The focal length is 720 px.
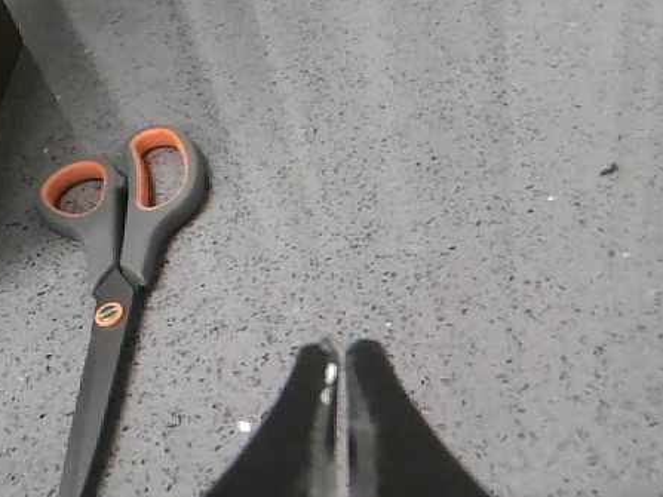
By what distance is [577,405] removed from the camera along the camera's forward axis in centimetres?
22.3

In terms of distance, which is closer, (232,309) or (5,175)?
(232,309)

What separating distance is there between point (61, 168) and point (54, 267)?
0.06 m

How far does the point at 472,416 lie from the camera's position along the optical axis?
227mm

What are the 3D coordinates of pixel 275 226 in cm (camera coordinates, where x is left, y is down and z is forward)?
(2.4, -0.9, 30.7)

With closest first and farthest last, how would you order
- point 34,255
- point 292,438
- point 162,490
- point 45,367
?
point 292,438 → point 162,490 → point 45,367 → point 34,255

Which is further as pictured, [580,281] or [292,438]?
[580,281]

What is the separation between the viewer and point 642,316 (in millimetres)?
240

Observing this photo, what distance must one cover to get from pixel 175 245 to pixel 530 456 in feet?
0.55

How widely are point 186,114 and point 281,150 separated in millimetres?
70

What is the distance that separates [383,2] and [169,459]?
0.30 m

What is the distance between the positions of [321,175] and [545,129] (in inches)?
4.00

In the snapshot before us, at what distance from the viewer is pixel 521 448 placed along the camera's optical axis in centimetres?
21.7

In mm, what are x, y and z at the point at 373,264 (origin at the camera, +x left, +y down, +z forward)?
(-16, 6, 280)

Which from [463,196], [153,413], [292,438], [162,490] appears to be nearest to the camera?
[292,438]

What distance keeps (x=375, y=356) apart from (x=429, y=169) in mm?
216

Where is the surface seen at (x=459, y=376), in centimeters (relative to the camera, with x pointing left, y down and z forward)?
(-4.1, 4.1, 23.8)

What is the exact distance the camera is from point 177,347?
0.27m

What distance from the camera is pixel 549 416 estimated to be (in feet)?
0.73

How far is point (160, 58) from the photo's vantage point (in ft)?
1.43

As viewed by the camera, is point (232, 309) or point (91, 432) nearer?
point (91, 432)

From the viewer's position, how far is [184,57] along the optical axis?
1.408ft

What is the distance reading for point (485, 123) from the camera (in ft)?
1.08
